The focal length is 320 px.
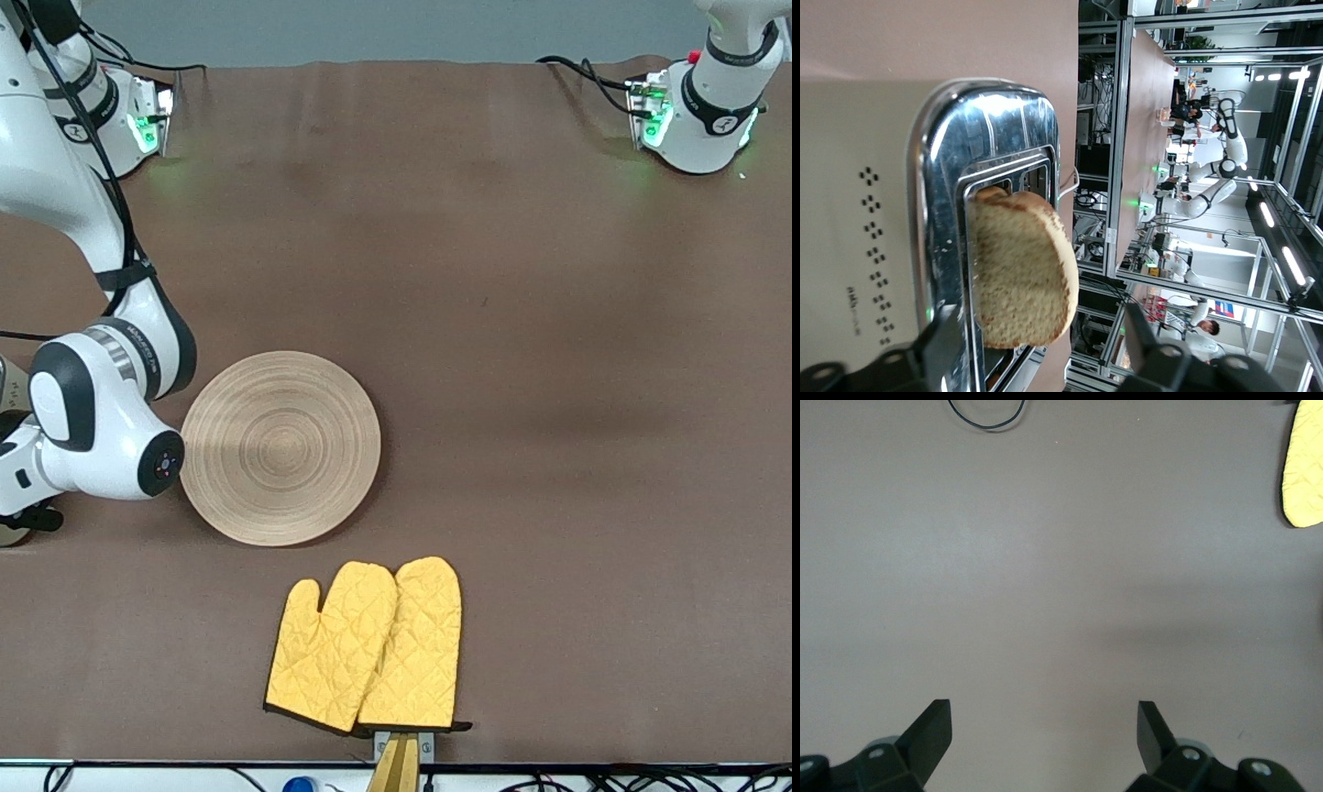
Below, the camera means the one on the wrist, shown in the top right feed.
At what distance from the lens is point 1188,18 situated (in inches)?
53.68

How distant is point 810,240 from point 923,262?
8.2 centimetres

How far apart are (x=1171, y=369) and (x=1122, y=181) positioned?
140.2 centimetres

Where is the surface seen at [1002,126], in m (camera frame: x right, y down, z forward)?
(-0.034, -0.040, 0.178)

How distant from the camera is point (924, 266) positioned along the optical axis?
0.473ft

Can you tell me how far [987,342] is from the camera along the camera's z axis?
19.7 centimetres

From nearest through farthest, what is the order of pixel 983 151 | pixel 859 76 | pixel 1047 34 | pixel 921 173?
pixel 921 173, pixel 983 151, pixel 859 76, pixel 1047 34

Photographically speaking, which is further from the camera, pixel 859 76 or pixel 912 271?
pixel 859 76

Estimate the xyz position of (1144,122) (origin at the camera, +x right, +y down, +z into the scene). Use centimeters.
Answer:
(47.4, -44.0, 184.7)

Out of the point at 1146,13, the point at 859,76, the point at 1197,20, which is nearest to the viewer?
the point at 859,76

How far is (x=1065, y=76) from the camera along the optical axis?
0.70m

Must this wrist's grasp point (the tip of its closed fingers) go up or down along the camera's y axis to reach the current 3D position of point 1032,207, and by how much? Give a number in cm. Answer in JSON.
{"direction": "up", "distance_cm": 5.4}

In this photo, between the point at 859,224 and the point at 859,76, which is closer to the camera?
the point at 859,224

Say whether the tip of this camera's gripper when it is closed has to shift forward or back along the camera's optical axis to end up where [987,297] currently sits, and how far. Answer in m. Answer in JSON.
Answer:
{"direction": "forward", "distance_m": 0.021}

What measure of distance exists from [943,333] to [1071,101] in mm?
686

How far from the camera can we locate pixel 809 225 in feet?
0.56

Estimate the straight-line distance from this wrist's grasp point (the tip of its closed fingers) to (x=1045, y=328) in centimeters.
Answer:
3.6

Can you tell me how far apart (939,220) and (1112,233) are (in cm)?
146.6

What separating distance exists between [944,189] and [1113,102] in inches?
51.93

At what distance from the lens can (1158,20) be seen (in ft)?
4.42

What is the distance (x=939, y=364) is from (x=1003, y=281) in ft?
0.21

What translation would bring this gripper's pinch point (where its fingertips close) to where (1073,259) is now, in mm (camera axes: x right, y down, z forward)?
(17, -23, 24)

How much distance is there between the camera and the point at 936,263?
148 millimetres

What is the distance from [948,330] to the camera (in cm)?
13.3

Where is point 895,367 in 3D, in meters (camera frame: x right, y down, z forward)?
(-0.055, 0.055, 0.102)

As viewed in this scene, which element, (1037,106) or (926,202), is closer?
(926,202)

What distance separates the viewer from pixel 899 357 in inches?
4.17
